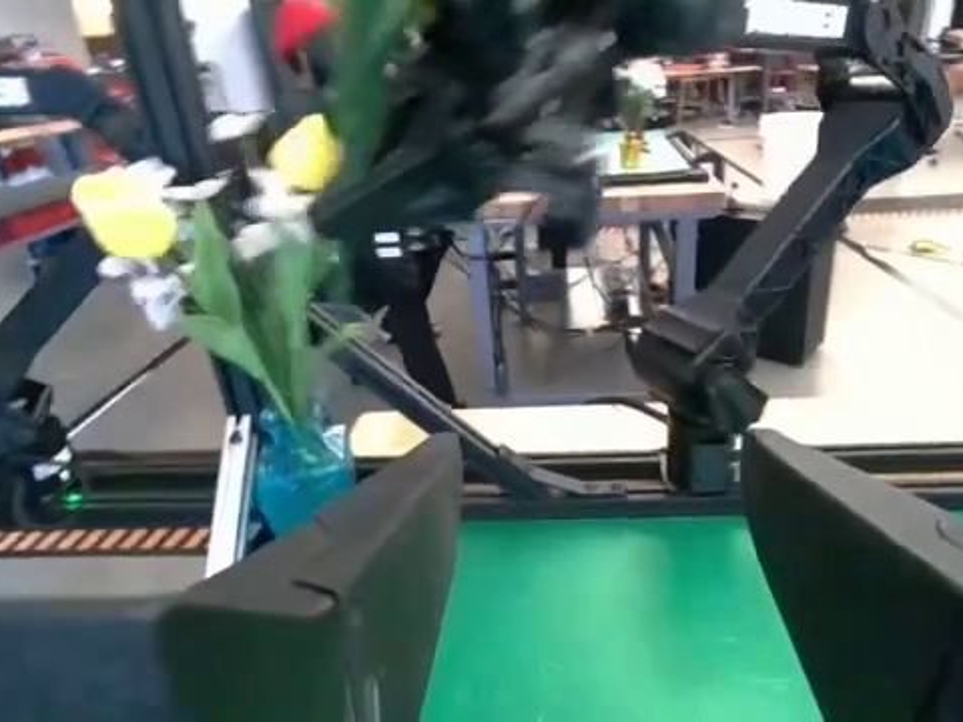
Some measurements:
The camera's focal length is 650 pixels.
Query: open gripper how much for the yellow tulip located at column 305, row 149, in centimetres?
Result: About 2.8 centimetres
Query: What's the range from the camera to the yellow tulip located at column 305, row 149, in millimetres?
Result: About 283 millimetres
